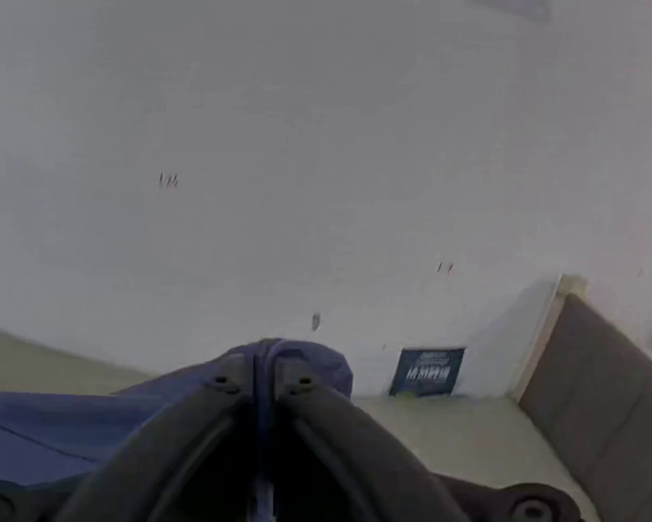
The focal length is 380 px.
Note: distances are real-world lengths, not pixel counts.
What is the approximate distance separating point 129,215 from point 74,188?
0.453 ft

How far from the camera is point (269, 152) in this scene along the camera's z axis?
0.694m

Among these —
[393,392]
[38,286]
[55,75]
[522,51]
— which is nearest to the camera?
[55,75]

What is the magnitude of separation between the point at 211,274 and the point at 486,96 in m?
0.684

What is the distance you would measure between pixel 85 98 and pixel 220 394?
2.486 feet

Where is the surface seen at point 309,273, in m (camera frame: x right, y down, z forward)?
(-0.035, 0.026, 0.801)

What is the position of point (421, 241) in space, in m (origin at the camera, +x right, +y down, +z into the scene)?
(0.205, -0.037, 0.808)

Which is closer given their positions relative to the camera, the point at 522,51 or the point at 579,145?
the point at 522,51

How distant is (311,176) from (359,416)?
670mm

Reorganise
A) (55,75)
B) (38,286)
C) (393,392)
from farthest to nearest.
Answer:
(393,392) > (38,286) > (55,75)

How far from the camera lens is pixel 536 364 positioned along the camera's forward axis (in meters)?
0.890

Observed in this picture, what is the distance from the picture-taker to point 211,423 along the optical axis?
80 millimetres

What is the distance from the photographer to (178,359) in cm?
84.7

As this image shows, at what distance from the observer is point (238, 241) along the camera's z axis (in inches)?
29.70

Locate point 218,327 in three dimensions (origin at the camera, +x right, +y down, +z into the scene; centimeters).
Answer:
(-23.4, 15.2, 82.4)

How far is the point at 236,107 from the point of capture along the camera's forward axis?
0.651 meters

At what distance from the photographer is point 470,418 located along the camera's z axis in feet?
2.839

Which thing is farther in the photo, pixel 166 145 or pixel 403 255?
pixel 403 255

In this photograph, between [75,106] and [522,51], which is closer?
[75,106]

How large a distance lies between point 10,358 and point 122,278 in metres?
0.385

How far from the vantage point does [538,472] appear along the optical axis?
0.675 m

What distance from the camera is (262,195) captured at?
725 millimetres

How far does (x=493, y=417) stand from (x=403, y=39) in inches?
34.72
